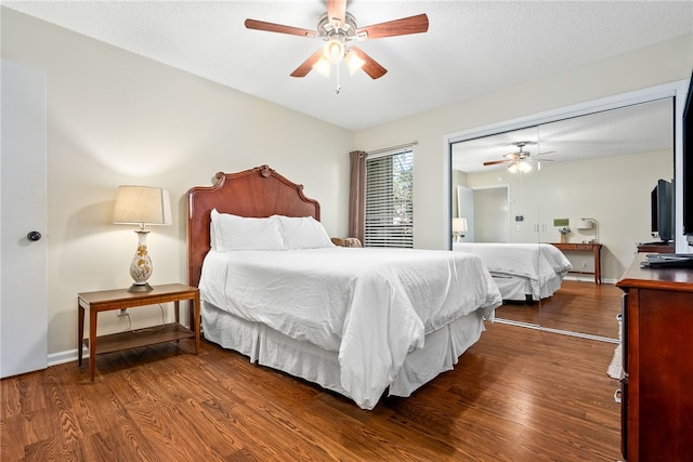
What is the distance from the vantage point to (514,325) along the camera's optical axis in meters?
3.57

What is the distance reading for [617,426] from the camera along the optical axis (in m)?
1.64

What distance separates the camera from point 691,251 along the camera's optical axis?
8.39ft

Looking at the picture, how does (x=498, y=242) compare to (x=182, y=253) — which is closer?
(x=182, y=253)

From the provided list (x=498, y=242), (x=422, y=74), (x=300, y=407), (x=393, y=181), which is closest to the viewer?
(x=300, y=407)

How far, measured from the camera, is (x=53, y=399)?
6.35 feet

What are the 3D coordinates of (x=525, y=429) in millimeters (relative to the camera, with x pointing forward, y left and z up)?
(1634, -905, -1001)

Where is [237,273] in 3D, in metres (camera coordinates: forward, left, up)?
(2.60, 0.87, -0.34)

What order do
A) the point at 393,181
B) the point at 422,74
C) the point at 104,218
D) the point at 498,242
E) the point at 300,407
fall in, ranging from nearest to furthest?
the point at 300,407, the point at 104,218, the point at 422,74, the point at 498,242, the point at 393,181

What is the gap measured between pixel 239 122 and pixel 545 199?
3468 millimetres

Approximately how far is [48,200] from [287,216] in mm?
2150

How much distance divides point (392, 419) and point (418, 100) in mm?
3451

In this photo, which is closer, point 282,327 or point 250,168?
point 282,327

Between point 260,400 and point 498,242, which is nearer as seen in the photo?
point 260,400

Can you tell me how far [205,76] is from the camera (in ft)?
10.9

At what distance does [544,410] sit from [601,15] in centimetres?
279

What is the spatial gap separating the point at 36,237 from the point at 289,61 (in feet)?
8.13

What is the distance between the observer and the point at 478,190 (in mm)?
4082

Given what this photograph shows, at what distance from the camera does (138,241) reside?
9.53 ft

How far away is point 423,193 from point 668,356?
136 inches

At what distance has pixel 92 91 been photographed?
268cm

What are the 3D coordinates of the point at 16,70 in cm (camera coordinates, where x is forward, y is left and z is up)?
(230, 235, 114)

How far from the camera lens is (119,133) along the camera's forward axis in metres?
2.82
